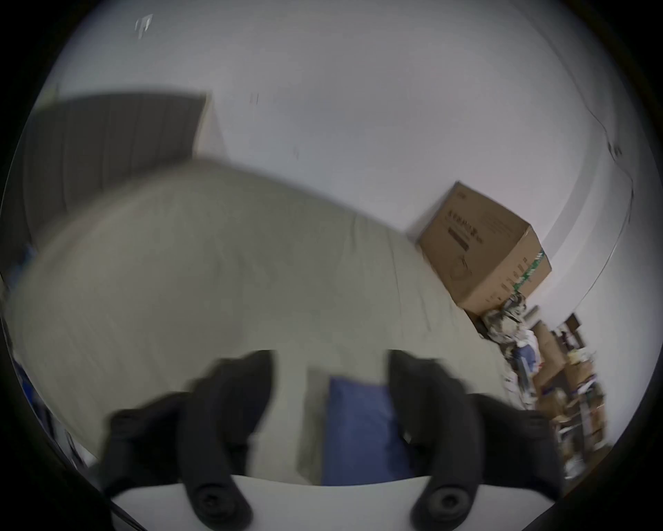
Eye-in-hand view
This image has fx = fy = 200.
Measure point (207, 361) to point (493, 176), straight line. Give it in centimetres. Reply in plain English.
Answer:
The distance from point (207, 361) to point (493, 176) is 160.5 centimetres.
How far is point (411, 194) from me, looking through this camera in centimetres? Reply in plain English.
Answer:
Point (411, 194) lies at roughly 104.9 centimetres from the camera.
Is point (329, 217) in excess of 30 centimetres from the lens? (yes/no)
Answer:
yes
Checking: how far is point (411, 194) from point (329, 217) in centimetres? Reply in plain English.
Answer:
The estimated distance from point (329, 217) to point (411, 194) is 60.4 centimetres.
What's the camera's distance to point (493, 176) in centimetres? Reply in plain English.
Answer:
From the viewpoint of this photo, point (493, 176) is 91.8 centimetres away.
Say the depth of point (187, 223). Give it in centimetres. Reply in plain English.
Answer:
Along the camera's viewing axis, point (187, 223) is 37.8 centimetres out.
